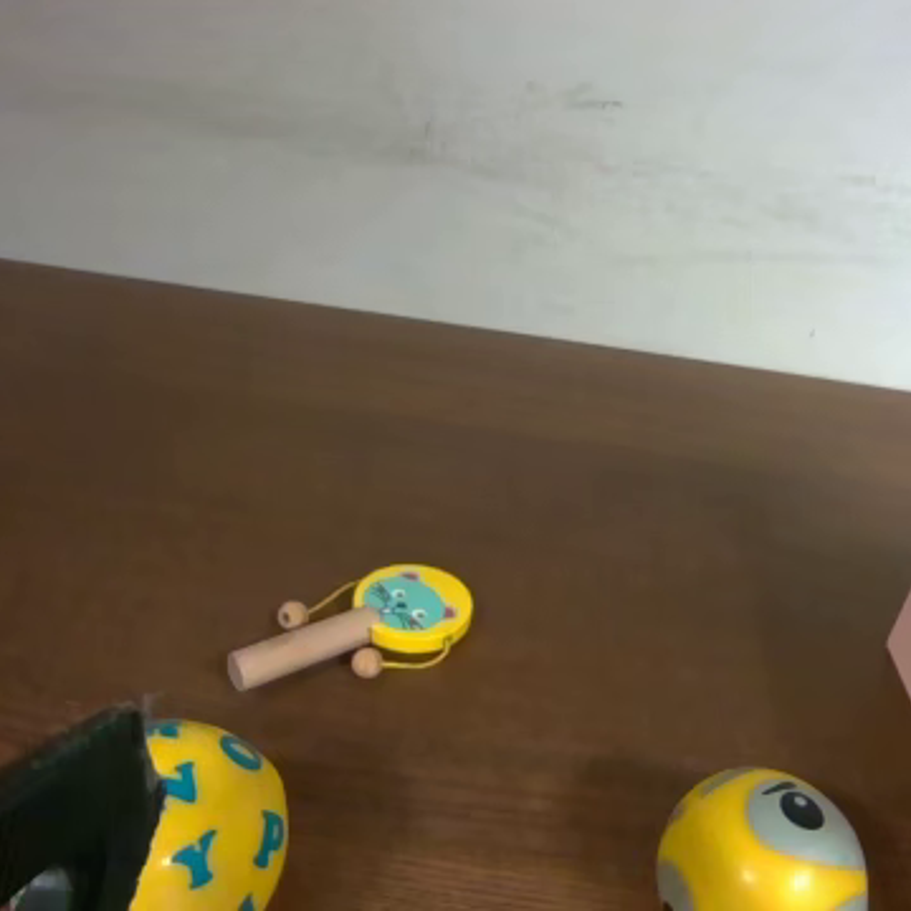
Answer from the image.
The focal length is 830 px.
Aiming the end effector at the yellow one-eyed egg at (x=762, y=846) requires, in the camera image, a move down.
The gap between the jaw tips and the wooden handle is about 23.6 centimetres.
The lateral offset of the yellow one-eyed egg at (x=762, y=846) from the gripper fingertips is 5.5 centimetres to the right.
